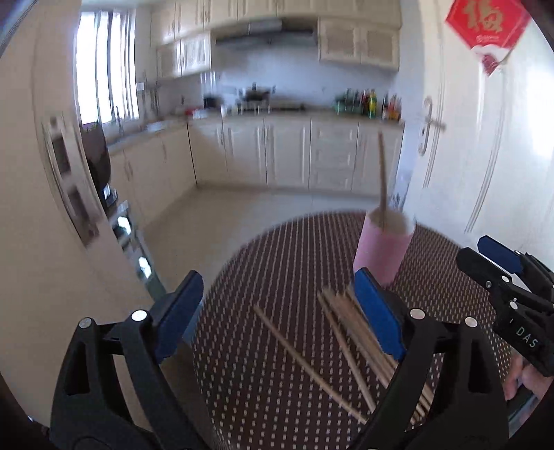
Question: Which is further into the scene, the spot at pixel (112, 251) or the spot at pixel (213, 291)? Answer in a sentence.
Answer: Of the spot at pixel (112, 251) and the spot at pixel (213, 291), the one sitting further away is the spot at pixel (213, 291).

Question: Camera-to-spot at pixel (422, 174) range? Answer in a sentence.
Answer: The z-distance from the camera to the spot at pixel (422, 174) is 74.0 centimeters.

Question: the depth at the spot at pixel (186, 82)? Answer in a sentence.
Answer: The range from the camera to the spot at pixel (186, 82) is 206.6 centimeters.

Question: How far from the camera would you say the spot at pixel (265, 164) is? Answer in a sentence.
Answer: From where the picture was taken, the spot at pixel (265, 164) is about 193.2 centimeters away.

